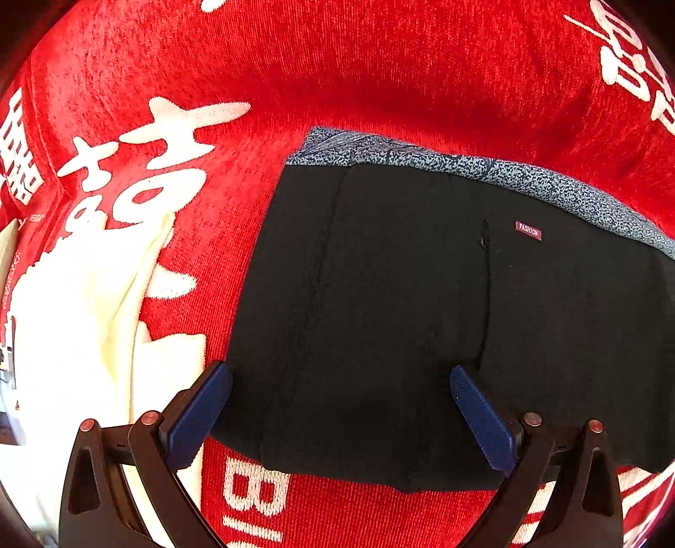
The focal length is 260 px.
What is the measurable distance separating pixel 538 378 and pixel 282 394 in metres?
0.130

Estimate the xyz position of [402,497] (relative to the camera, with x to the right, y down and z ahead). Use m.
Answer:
(0.032, 0.106, 0.096)

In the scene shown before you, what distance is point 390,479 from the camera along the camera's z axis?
9.4cm

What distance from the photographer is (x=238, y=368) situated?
0.118 meters

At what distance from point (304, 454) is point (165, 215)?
20.0 centimetres

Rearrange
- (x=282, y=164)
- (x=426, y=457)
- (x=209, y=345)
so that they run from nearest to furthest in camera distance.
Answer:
(x=426, y=457) → (x=209, y=345) → (x=282, y=164)

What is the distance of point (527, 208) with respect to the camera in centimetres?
12.8

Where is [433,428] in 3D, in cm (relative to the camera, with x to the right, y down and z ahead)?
(4.2, 6.4, 10.0)

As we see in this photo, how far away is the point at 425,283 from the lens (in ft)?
0.399

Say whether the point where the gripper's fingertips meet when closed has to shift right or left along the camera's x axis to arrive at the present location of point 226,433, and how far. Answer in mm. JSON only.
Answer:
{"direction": "left", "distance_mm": 56}

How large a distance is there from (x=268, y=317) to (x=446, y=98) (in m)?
0.187

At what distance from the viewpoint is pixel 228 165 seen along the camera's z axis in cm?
19.4

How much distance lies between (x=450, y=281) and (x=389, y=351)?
0.046 meters

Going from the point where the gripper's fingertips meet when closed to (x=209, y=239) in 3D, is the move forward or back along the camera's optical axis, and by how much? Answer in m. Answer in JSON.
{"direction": "forward", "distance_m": 0.035}

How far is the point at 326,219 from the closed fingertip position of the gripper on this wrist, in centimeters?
7.1

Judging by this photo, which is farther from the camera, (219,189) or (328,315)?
(219,189)

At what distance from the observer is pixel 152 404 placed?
119 millimetres

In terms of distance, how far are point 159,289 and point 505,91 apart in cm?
28.4

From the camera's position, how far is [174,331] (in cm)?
14.1

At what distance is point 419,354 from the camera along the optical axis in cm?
11.2

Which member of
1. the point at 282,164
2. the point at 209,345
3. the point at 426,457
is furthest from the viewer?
the point at 282,164

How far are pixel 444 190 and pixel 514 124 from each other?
98 millimetres

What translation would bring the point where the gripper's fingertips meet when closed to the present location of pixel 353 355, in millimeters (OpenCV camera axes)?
(7, -3, -16)

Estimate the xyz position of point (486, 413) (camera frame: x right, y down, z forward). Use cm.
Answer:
(5.2, 4.5, 7.3)

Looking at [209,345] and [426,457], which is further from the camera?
[209,345]

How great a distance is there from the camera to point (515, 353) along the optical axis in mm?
105

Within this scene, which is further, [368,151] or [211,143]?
[211,143]
